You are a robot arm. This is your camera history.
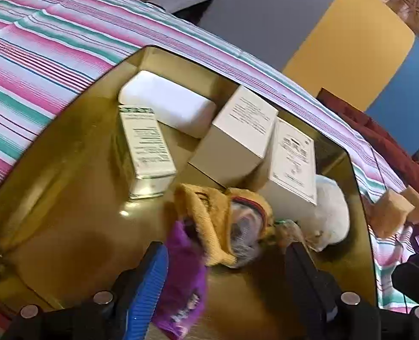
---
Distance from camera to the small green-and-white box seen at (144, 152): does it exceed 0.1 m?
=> yep
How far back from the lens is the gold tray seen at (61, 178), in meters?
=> 0.179 m
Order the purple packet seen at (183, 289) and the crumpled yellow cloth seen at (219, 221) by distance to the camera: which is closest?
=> the purple packet
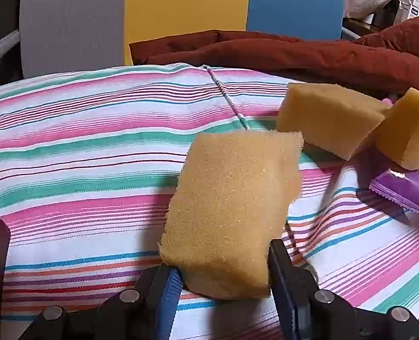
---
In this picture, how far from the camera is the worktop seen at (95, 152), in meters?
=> 0.179 m
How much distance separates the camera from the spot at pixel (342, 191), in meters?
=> 0.154 m
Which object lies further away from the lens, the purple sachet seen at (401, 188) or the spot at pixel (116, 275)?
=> the purple sachet seen at (401, 188)
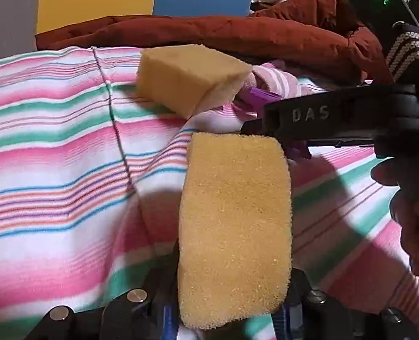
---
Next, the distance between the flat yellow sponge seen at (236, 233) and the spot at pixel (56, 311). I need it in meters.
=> 0.065 m
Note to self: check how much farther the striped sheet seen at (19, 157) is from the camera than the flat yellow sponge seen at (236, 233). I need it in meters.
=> 0.070 m
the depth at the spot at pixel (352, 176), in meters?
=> 0.223 m
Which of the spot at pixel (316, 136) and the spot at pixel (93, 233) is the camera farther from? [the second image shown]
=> the spot at pixel (316, 136)
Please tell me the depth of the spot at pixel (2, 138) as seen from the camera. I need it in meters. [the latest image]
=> 0.153 m
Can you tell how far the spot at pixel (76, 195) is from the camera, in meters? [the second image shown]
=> 0.150 m
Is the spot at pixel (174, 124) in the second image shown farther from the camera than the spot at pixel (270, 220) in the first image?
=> yep
